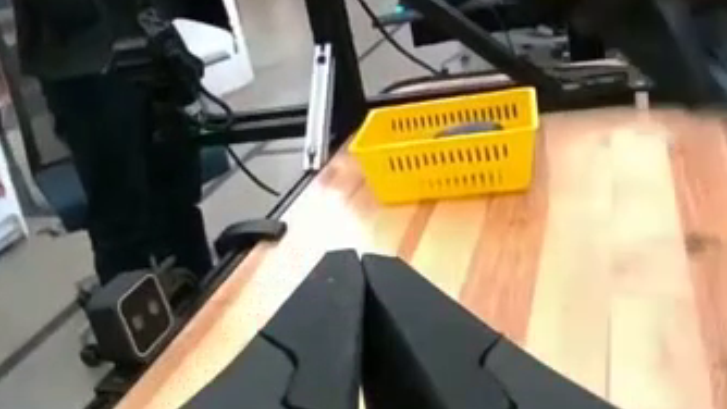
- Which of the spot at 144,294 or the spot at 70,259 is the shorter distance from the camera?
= spot at 144,294
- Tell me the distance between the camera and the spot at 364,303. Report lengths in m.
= 0.088
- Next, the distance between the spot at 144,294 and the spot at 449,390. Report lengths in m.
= 0.417
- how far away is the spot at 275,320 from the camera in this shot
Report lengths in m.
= 0.080
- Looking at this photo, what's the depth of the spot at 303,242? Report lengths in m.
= 0.584
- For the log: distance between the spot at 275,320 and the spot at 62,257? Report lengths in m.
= 3.195
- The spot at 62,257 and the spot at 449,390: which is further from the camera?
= spot at 62,257
